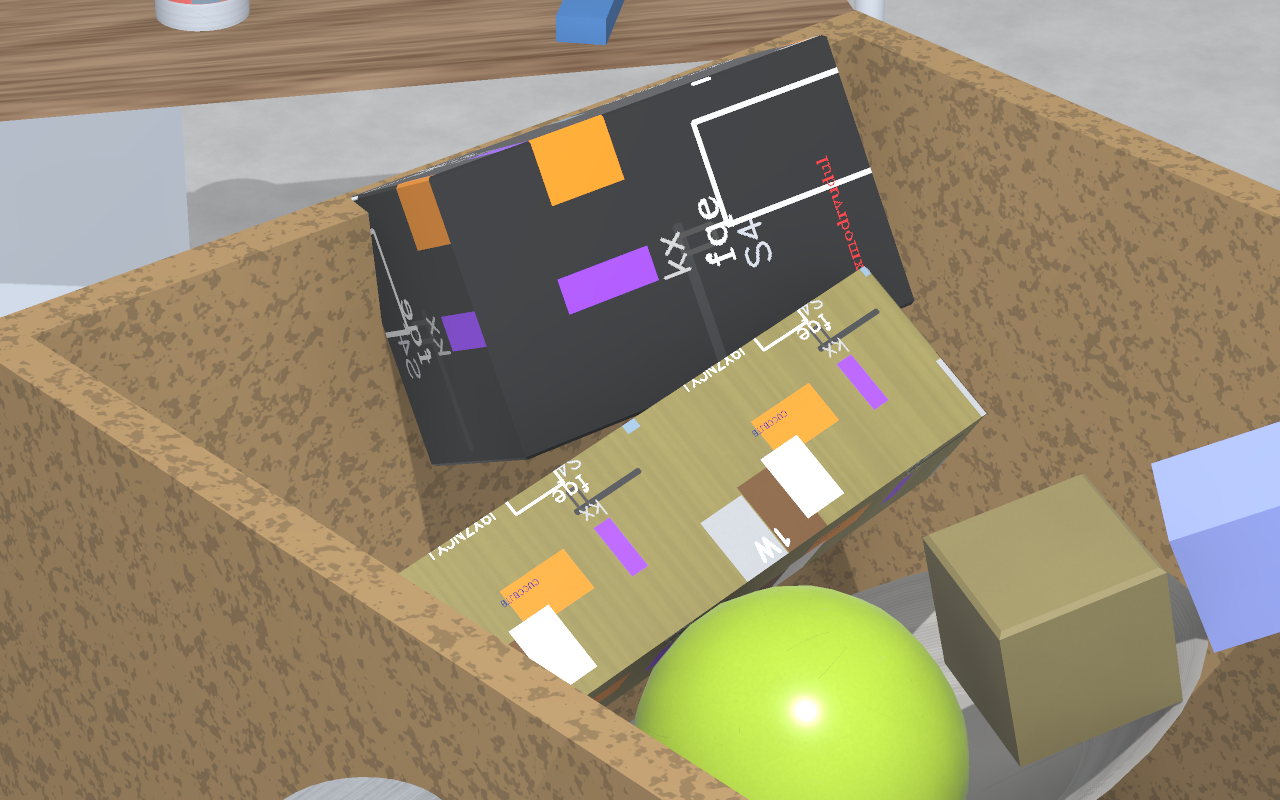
How far is it from the box at x=622, y=251 over to the cube at x=1054, y=619? Roughly is fine.

Approximately 15 cm.

How far does the cube at x=1054, y=619 lie from the point of view of this shot? Roughly is fine.

Approximately 85 cm.

What's the camera's distance to the box at x=622, y=251? Roughly is fine.

Approximately 92 cm.

